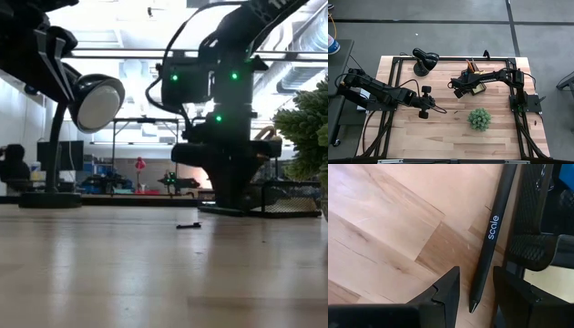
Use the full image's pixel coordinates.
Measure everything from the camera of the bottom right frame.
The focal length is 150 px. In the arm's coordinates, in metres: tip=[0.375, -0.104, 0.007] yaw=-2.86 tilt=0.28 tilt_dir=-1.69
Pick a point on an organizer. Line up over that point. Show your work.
Organizer: at (534, 218)
Where the gripper would land: (475, 267)
Gap right in the image ≈ 0.034 m
Gap up in the image ≈ 0.038 m
Image right, in the arm's axes = (cos(yaw), sin(yaw)) = (cos(-2.86), sin(-2.86)) = (-0.961, -0.278)
Image up, in the arm's axes = (-sin(yaw), cos(yaw)) = (0.278, -0.961)
Move = gap right · image right + gap up · image up = 0.034 · (-0.961, -0.278) + 0.038 · (0.278, -0.961) = (-0.022, -0.046) m
Goal = tip + move = (0.375, -0.104) + (-0.022, -0.046) = (0.353, -0.150) m
Length of the move = √((-0.022)² + (-0.046)²) = 0.051 m
Lined up before moving (within 0.02 m)? 0.051 ≥ 0.02, so no
